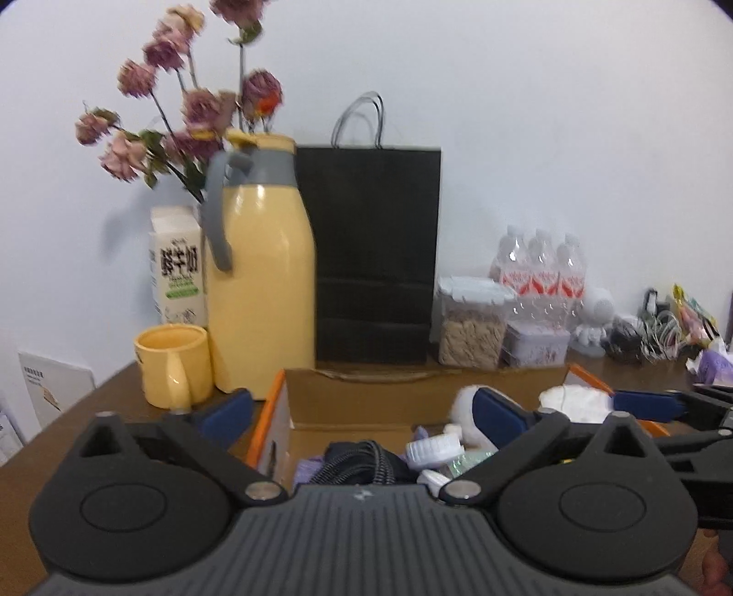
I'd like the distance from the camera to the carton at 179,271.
44.3 centimetres
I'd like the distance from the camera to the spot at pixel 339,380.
32.7 centimetres
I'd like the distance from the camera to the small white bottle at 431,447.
21.3 centimetres
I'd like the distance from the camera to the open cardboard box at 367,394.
33.2 centimetres
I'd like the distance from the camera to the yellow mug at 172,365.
31.3 centimetres
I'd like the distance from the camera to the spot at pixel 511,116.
53.5 centimetres
